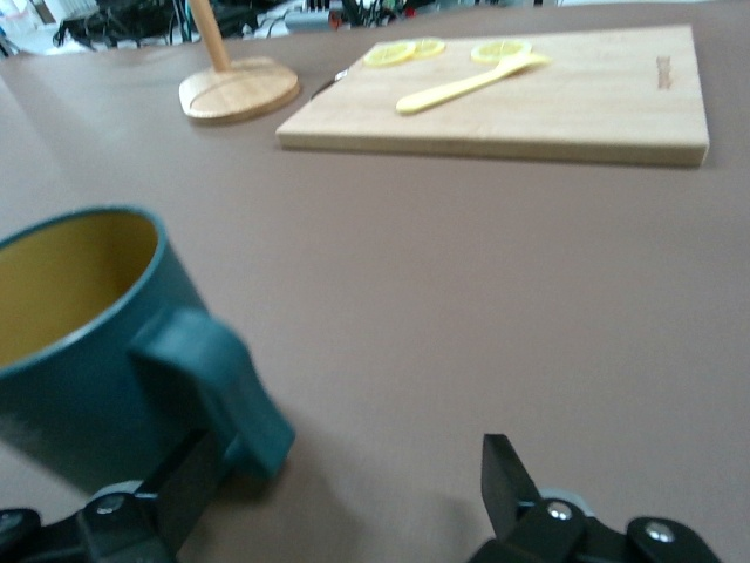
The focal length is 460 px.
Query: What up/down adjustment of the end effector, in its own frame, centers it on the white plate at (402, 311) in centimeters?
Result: white plate not visible
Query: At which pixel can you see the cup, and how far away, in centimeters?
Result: (70, 340), 11.6 centimeters
